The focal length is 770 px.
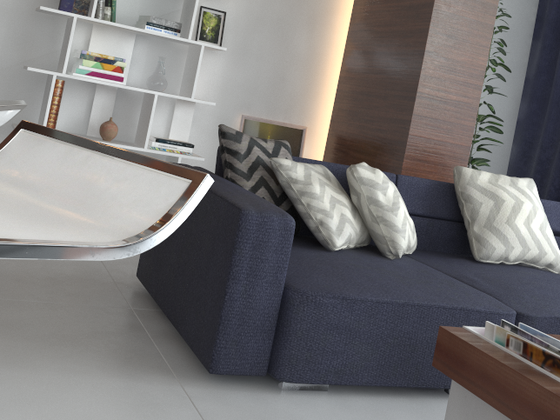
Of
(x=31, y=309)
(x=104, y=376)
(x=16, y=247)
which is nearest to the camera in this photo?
(x=16, y=247)

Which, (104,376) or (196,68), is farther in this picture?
(196,68)

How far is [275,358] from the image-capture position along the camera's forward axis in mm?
2282

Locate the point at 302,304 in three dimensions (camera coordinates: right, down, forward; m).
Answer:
(0.06, 0.27, 2.25)

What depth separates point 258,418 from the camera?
2081 millimetres

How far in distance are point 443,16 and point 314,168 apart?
1911 millimetres

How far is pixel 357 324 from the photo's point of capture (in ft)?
7.59

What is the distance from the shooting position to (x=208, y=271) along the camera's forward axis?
2355 mm

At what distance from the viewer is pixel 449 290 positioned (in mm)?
2595

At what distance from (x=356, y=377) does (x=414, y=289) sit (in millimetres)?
346

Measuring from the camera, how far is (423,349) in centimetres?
242

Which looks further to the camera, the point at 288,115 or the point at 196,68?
the point at 288,115

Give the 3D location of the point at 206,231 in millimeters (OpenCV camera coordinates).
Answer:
(-226, 64, 2421)

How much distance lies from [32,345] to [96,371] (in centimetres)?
23

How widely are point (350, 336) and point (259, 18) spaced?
3.34 metres

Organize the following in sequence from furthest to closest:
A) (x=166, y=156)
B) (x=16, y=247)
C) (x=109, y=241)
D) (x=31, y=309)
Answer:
(x=166, y=156), (x=31, y=309), (x=109, y=241), (x=16, y=247)

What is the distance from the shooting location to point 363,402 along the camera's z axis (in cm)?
234

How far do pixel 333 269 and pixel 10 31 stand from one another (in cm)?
305

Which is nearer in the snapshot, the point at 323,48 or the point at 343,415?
the point at 343,415

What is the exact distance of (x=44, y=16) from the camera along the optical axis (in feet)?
15.3

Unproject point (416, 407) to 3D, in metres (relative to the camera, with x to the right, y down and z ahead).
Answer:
(0.41, 0.58, 2.38)

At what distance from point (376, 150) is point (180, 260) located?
2.40m

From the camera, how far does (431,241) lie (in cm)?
344
